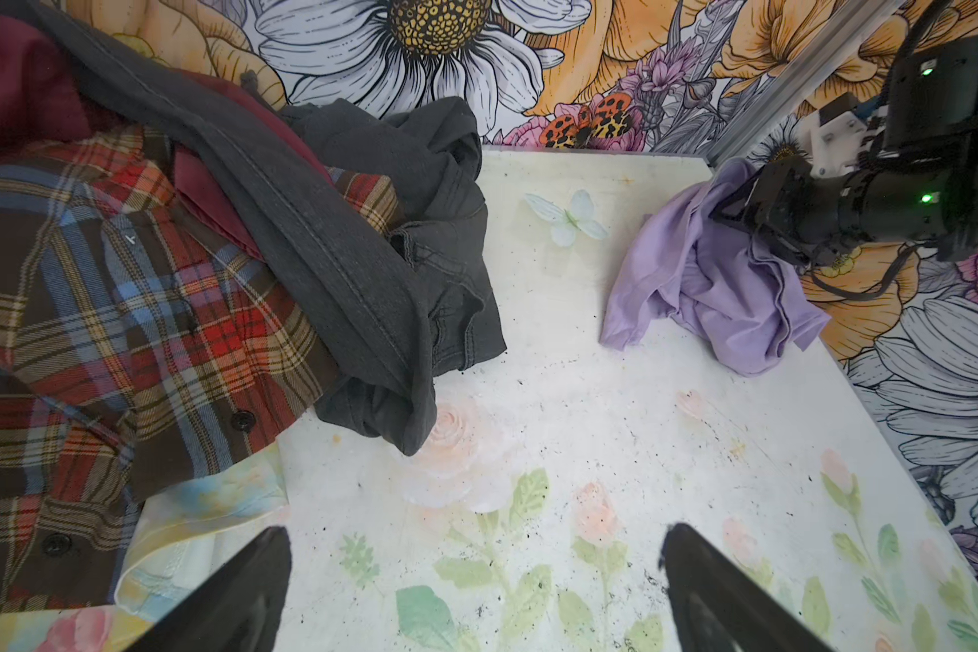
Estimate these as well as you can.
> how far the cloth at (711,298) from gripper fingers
~43.9 cm.
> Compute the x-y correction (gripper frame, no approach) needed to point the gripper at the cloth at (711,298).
Right: 26.7 cm, then down: 7.7 cm.
